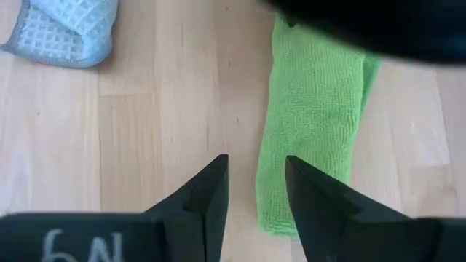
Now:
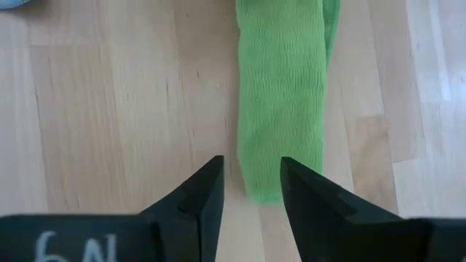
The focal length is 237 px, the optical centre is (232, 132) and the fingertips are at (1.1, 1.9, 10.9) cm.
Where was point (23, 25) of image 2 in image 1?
[95, 80]
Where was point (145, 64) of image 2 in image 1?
[189, 108]
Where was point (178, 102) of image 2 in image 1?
[215, 145]
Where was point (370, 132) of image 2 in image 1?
[431, 186]
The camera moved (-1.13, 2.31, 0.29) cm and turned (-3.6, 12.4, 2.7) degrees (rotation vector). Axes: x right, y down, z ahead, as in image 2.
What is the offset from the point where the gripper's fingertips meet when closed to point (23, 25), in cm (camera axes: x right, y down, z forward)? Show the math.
Match in image 1: (95, 80)
Lens distortion: small
Without the rotation = (95, 80) rotated by (3.6, -12.4, -2.7) degrees = (9, 63)
Parallax in y = 63 - 25 = 38 px
Pixels from centre = 63 - 132 = -69 px
Depth = (focal length × move down - pixels from centre × move ahead) / parallax = (237 × 2.31 - (-69) × 0.29) / 38 = (547.47 - (-20.01)) / 38 = 567.48 / 38 = 14.9 cm
Right of the camera ≈ -13.3 cm
Down from the camera ≈ -6.8 cm
From the fingertips = (right, down, depth) - fingertips = (-13.3, -6.8, 14.9) - (1.1, 1.9, 10.9) = (-14.4, -8.7, 4.0) cm
Between the fingers? no
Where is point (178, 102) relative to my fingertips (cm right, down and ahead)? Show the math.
Match in image 1: (215, 145)
Lens distortion: small
Without the rotation = (215, 145) rotated by (3.6, -12.4, -2.7) degrees = (162, 132)
Parallax in y = 132 - 102 = 30 px
Pixels from centre = 132 - 132 = 0 px
Depth = (focal length × move down - pixels from centre × move ahead) / parallax = (237 × 2.31 - 0 × 0.29) / 30 = (547.47 - 0) / 30 = 547.47 / 30 = 18.2 cm
Right of the camera = (x - centre x) × depth / focal length = (178 - 232) × 18.2 / 237 = -4.1 cm
Down from the camera = (y - centre y) × depth / focal length = (102 - 132) × 18.2 / 237 = -2.3 cm
From the fingertips = (right, down, depth) - fingertips = (-4.1, -2.3, 18.2) - (1.1, 1.9, 10.9) = (-5.2, -4.2, 7.3) cm
Between the fingers? no
